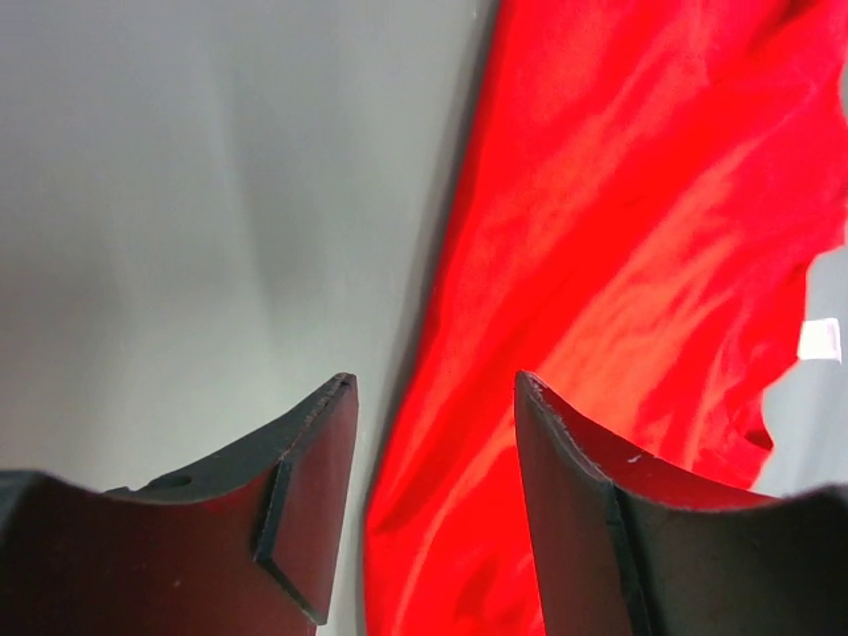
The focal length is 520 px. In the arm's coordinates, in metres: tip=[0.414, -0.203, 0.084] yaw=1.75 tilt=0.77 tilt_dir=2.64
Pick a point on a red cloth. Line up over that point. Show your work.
Red cloth: pixel (649, 204)
Where the gripper would land: (351, 328)
Gap right in the image ≈ 0.154 m
Gap up in the image ≈ 0.040 m
Image right, in the arm's axes = (cos(yaw), sin(yaw)) = (cos(1.75), sin(1.75)) = (-0.178, 0.984)
Image up, in the arm's axes = (-sin(yaw), cos(yaw)) = (-0.984, -0.178)
Move = gap right × image right + gap up × image up = 0.154 × (-0.178, 0.984) + 0.040 × (-0.984, -0.178) = (-0.067, 0.144) m
Target = tip + move = (0.414, -0.203) + (-0.067, 0.144) = (0.347, -0.059) m
Length of the move = √((-0.067)² + 0.144²) = 0.159 m
Lined up before the move (within 0.02 m)? 0.159 ≥ 0.02, so no
